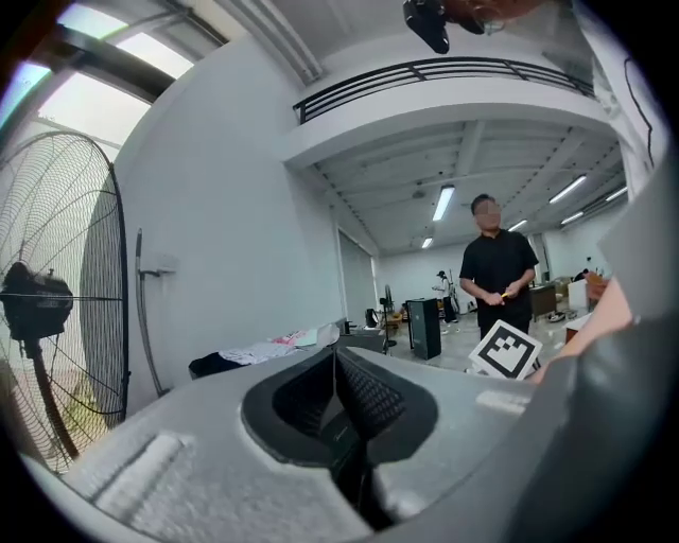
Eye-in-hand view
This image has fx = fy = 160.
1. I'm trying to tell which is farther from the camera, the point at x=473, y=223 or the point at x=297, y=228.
The point at x=473, y=223.
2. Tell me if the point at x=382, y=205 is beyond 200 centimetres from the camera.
Yes.
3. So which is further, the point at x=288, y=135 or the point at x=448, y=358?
The point at x=448, y=358.
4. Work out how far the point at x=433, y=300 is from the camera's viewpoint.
Roughly 254 centimetres.
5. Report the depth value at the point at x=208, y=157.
Roughly 70 centimetres.
